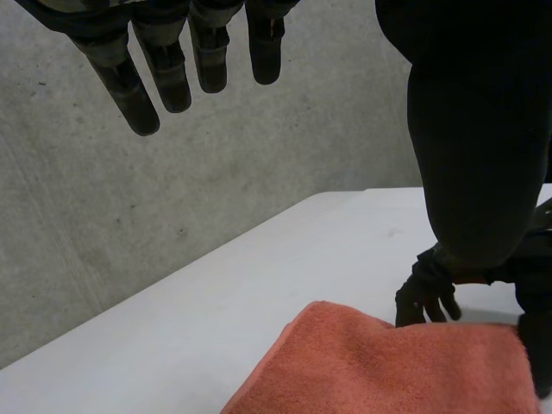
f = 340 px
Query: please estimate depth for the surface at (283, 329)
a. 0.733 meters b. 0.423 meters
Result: b
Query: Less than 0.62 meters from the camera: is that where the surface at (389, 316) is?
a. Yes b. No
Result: a
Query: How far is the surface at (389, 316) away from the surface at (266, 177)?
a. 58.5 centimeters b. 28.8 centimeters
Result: a
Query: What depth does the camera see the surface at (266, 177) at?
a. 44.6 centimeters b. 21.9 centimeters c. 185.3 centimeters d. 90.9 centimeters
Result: d
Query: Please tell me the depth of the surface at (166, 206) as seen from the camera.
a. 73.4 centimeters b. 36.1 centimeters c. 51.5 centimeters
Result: a
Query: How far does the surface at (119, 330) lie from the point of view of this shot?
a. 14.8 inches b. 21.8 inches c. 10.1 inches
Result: b
